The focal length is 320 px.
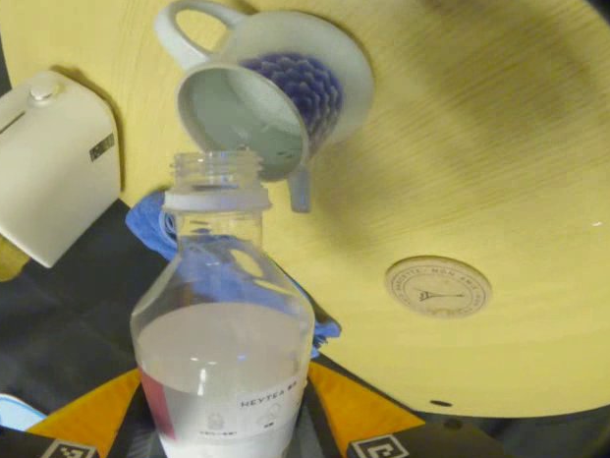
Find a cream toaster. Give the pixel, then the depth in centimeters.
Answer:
(30,166), 18.6 centimeters

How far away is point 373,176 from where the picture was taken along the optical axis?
199 mm

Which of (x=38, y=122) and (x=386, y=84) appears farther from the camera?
(x=38, y=122)

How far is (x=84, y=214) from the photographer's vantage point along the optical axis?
30.6 cm

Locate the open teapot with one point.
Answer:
(270, 94)

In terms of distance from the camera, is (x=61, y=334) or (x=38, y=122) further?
(x=61, y=334)

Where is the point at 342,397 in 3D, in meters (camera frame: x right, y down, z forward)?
(0.019, 0.073, 0.106)

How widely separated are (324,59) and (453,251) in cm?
17.2

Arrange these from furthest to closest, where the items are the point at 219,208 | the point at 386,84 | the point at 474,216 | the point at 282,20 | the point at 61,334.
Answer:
the point at 61,334 > the point at 474,216 > the point at 386,84 > the point at 282,20 > the point at 219,208

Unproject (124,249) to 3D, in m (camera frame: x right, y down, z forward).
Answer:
(-0.258, 0.033, 0.395)

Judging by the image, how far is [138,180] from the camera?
0.357 meters

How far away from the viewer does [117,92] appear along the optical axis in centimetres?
23.0

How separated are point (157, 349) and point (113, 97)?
0.929 ft

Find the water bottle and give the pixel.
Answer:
(222,345)

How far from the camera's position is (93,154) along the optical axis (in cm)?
25.0

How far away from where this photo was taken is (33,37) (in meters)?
0.192

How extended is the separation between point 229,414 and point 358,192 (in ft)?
0.573

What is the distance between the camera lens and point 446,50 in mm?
112

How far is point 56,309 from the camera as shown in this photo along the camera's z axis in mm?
311

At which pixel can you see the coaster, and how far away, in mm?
(438,286), 249 mm

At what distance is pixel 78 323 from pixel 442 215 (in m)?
0.445

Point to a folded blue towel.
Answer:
(152, 222)

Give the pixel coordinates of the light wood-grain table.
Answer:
[526, 119]
